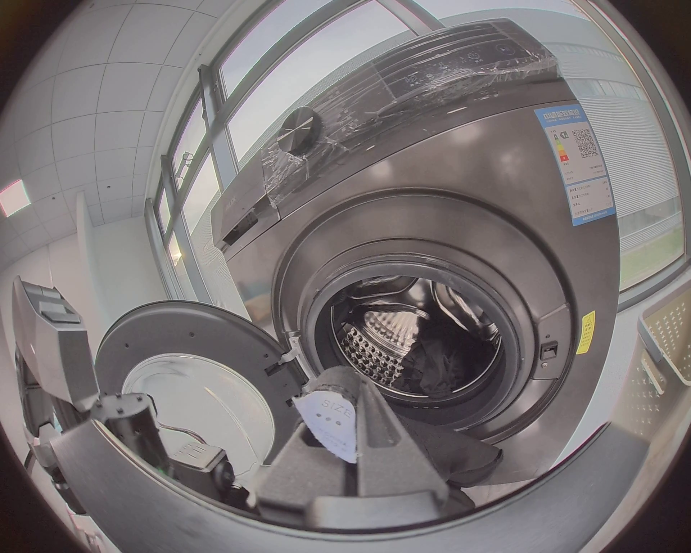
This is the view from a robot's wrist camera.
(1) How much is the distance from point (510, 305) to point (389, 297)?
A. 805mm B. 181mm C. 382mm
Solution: C
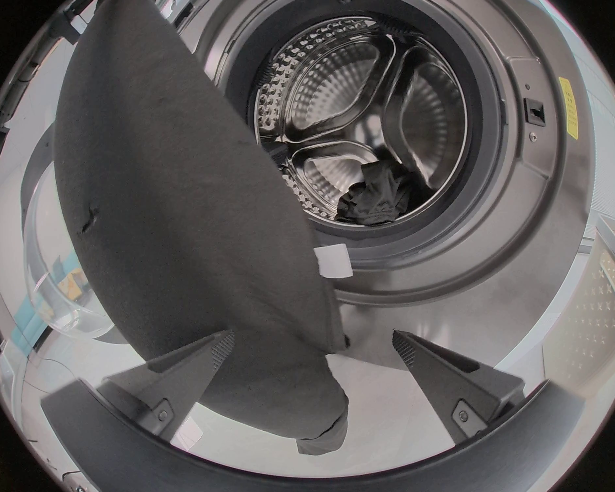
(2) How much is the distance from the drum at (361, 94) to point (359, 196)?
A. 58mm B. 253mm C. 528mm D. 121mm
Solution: B
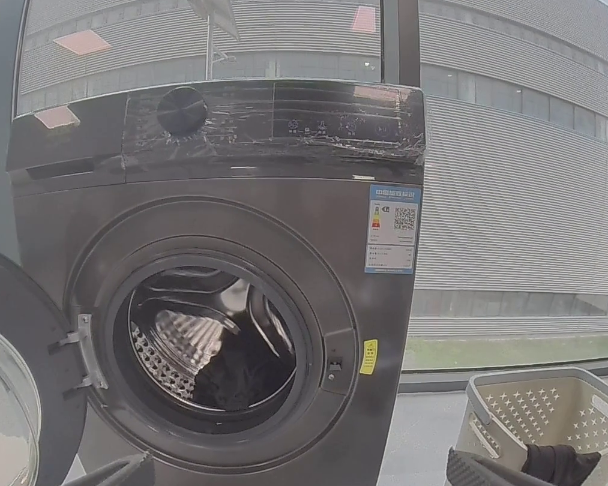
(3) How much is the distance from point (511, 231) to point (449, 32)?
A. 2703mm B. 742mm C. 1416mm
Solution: B
